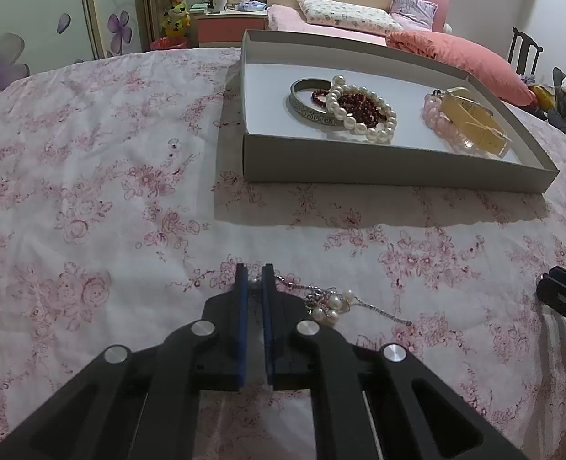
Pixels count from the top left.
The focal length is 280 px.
<question>What's the 3D distance the spot at pixel column 337, row 23 to the spot at pixel column 433, row 157? In meters, please. Just the number.</question>
<answer>1.663</answer>
<question>How far does the camera sit from the spot at pixel column 390, row 65? In meters, please. Just the number.</question>
<answer>0.287</answer>
<question>Tell me the distance from the viewpoint to the spot at pixel column 332, row 308. In meters, please. Just the number.</question>
<answer>0.127</answer>
